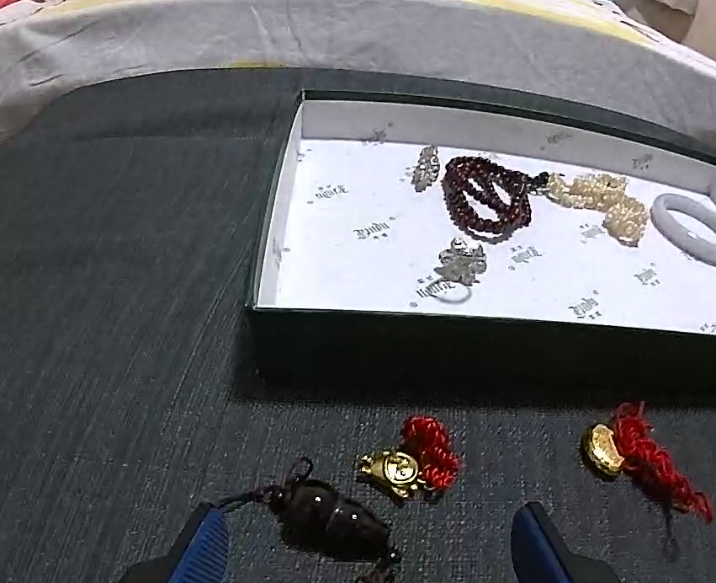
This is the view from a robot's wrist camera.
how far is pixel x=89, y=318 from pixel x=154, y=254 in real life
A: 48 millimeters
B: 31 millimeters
A: 48 millimeters
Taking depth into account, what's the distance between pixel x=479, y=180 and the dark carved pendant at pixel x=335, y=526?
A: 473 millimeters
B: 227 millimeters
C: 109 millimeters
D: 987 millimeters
B: 227 millimeters
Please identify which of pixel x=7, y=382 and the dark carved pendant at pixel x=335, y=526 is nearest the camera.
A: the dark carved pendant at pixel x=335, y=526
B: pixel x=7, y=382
A: the dark carved pendant at pixel x=335, y=526
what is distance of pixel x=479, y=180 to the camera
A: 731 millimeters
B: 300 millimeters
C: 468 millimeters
B: 300 millimeters
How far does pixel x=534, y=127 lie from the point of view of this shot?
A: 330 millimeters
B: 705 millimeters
A: 330 millimeters
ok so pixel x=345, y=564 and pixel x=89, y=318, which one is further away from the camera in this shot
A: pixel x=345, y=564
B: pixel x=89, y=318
B: pixel x=89, y=318
